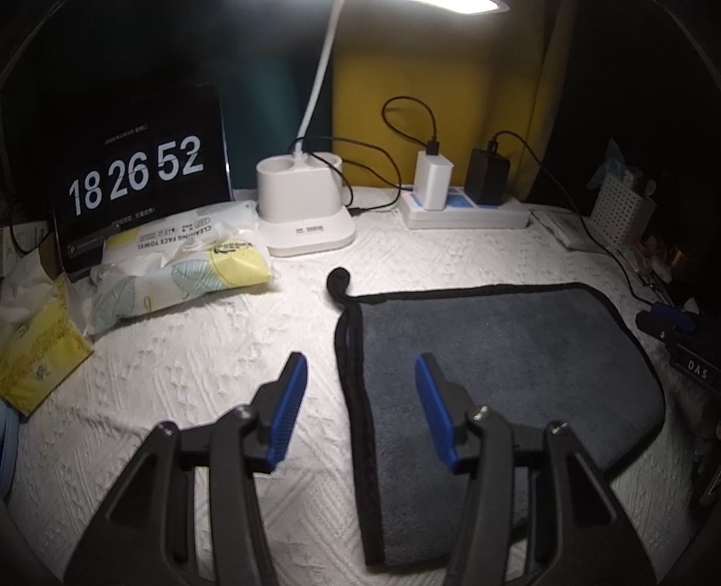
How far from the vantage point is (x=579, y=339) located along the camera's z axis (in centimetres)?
19.1

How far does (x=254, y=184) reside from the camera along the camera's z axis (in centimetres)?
30.7

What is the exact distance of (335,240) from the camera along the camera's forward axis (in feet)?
0.881

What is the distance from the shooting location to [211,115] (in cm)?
23.3

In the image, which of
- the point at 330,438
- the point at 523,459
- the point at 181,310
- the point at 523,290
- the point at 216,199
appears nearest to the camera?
the point at 523,459

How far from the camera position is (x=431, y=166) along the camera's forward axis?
0.266 m

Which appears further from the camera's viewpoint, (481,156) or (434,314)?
(481,156)

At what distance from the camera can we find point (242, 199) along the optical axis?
291 mm

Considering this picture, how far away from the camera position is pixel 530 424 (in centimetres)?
14.0

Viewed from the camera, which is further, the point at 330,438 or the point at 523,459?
the point at 330,438

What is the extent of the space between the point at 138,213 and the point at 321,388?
0.275 metres

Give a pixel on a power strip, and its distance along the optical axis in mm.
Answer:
[469,212], 309 mm

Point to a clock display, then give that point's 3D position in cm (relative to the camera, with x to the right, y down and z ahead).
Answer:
(135,176), at (-25.1, -12.9, 21.4)

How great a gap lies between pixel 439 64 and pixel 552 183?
30.0 centimetres

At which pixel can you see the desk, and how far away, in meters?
(189, 361), 0.171 meters

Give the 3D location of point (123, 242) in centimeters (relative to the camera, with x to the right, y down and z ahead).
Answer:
(-23.4, -4.8, 19.8)

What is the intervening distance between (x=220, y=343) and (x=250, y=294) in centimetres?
5.3

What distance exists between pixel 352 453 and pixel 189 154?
1.061ft

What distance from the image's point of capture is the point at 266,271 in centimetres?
21.4

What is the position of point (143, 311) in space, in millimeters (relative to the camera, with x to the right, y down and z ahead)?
(-184, 17, 183)

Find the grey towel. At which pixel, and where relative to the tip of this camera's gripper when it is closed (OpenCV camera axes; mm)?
(496, 361), offset (101, 17, 50)
